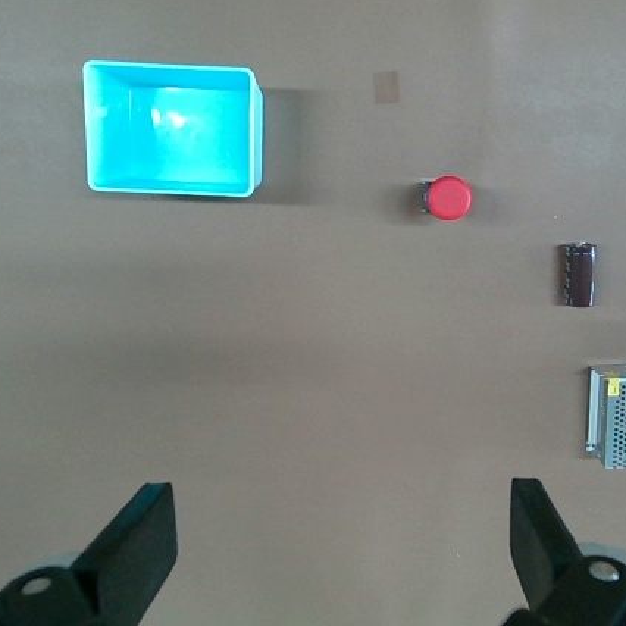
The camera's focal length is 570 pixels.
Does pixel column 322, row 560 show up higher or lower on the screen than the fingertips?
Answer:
In the image, pixel column 322, row 560 appears lower than the fingertips.
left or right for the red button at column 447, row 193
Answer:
From the hand's current position, the red button at column 447, row 193 is to the right.
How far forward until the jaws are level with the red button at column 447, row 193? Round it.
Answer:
The axial distance from the jaws to the red button at column 447, row 193 is 34 cm.
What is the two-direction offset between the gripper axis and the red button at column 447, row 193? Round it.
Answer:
The sideways and vertical offset from the gripper's axis to the red button at column 447, row 193 is 7 cm to the right and 11 cm up.
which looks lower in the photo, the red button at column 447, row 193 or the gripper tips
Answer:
The gripper tips are lower in the photo.
